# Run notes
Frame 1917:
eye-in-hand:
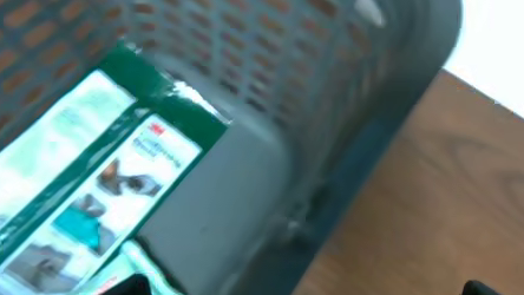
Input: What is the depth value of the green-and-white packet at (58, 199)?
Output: 35.7 centimetres, roughly.
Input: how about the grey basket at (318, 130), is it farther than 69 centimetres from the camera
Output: no
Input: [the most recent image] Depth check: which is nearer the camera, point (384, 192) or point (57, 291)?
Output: Looks like point (57, 291).
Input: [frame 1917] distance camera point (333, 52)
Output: Around 27.0 centimetres.
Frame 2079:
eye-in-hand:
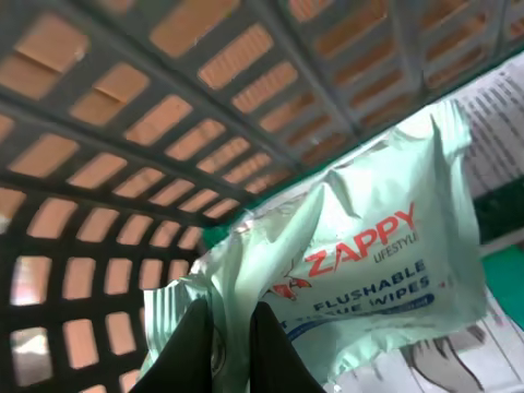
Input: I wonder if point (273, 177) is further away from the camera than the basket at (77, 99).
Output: yes
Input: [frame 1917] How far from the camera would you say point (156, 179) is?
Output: Roughly 38.1 centimetres.
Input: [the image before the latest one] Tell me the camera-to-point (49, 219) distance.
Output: I'd estimate 35.1 centimetres.
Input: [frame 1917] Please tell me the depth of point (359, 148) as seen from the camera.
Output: Point (359, 148) sits about 14.3 centimetres away.
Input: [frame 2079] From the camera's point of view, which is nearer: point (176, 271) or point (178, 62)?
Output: Closer: point (178, 62)
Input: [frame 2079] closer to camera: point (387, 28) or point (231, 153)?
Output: Point (387, 28), by the look of it.
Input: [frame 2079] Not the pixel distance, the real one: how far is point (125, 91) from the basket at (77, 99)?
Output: Roughly 1.4 centimetres.
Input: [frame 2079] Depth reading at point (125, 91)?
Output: Around 10.9 centimetres.
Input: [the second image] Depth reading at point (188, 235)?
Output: 22.3 centimetres.
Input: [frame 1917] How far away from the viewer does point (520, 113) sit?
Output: Its depth is about 47.8 centimetres.
